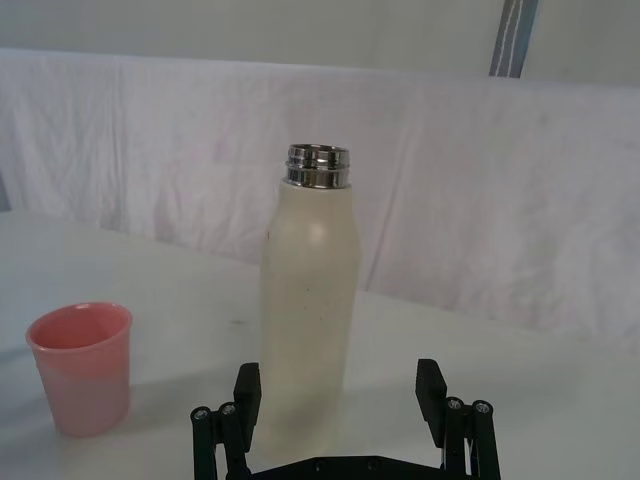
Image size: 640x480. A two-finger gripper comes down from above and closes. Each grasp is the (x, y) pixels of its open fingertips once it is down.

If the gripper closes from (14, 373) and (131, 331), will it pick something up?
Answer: Yes

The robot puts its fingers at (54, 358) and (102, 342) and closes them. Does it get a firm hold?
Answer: No

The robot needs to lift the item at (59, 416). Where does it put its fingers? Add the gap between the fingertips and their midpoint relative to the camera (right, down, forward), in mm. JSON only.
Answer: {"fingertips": [[12, 373], [148, 343]], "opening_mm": 89, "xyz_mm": [-182, 84, 299]}

